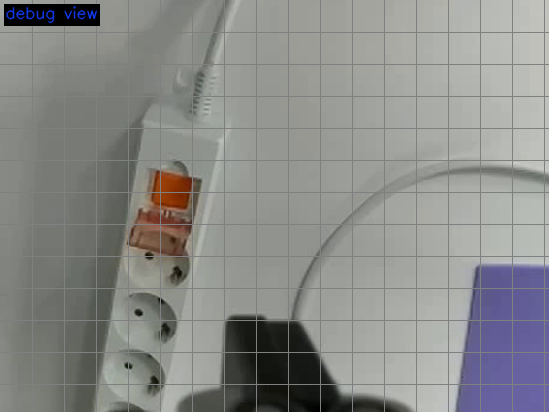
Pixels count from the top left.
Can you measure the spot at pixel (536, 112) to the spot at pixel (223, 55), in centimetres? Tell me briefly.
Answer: Straight line: 17.1 cm.
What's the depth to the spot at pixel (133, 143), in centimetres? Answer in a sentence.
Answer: The spot at pixel (133, 143) sits about 53.8 cm away.
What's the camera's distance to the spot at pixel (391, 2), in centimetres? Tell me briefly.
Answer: Around 49.9 cm.
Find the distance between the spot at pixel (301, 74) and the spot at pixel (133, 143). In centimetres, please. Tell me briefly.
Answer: About 10.7 cm, straight-line.
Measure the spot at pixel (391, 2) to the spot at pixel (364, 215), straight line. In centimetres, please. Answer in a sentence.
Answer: They're about 12.3 cm apart.
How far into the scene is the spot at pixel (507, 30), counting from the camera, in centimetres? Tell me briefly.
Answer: Roughly 50.2 cm.
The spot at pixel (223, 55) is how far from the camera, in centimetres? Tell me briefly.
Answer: 51.4 cm or so.
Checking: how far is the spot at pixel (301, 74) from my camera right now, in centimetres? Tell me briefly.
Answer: About 51.6 cm from the camera.
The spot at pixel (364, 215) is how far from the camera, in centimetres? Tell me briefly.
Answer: Roughly 54.7 cm.
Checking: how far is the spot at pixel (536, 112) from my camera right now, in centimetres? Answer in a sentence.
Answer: The spot at pixel (536, 112) sits about 51.9 cm away.
